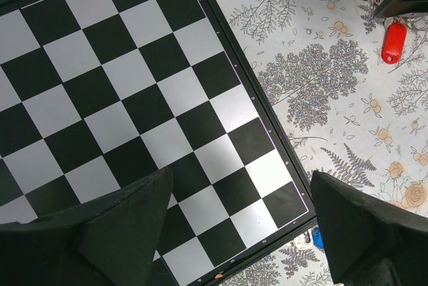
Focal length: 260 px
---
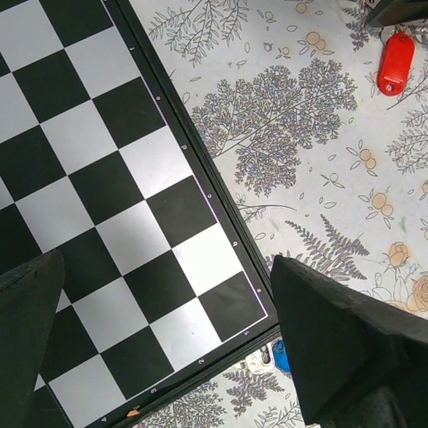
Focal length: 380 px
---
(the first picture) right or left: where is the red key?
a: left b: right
b: right
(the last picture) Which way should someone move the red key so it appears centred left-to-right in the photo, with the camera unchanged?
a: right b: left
b: left
